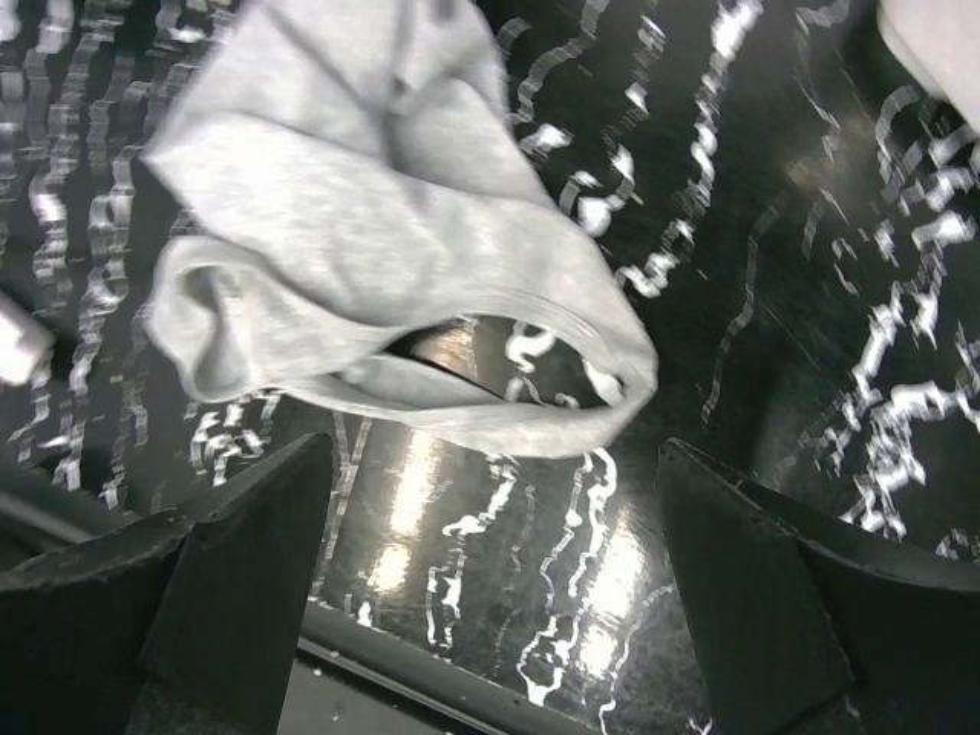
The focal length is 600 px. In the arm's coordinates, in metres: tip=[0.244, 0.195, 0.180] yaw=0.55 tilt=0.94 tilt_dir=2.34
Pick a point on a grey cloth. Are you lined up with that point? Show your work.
Grey cloth: at (345, 161)
Spot straight below the gripper: (580, 424)
Gap right in the image: about -0.100 m
Gap up in the image: about 0.124 m
Image right, in the arm's axes = (cos(yaw), sin(yaw)) = (cos(0.55), sin(0.55)) = (0.853, 0.523)
Image up, in the arm's axes = (-sin(yaw), cos(yaw)) = (-0.523, 0.853)
Move = gap right * image right + gap up * image up = -0.100 * (0.853, 0.523) + 0.124 * (-0.523, 0.853) = (-0.150, 0.053) m
Target = tip + move = (0.244, 0.195) + (-0.150, 0.053) = (0.094, 0.248) m
Distance to move = sqrt((-0.150)^2 + 0.053^2) = 0.159 m
Lined up (within 0.02 m)? 0.159 >= 0.02, so no
